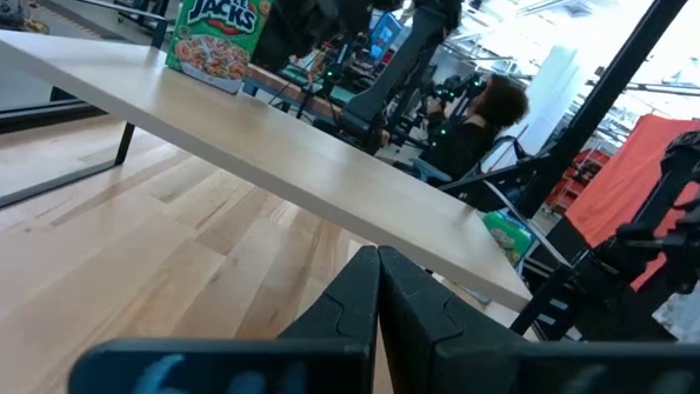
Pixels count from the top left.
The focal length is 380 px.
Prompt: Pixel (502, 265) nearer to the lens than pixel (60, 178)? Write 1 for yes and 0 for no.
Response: 1

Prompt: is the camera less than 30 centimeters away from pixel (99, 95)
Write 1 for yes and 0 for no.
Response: 1

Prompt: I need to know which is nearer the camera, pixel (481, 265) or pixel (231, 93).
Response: Pixel (481, 265)

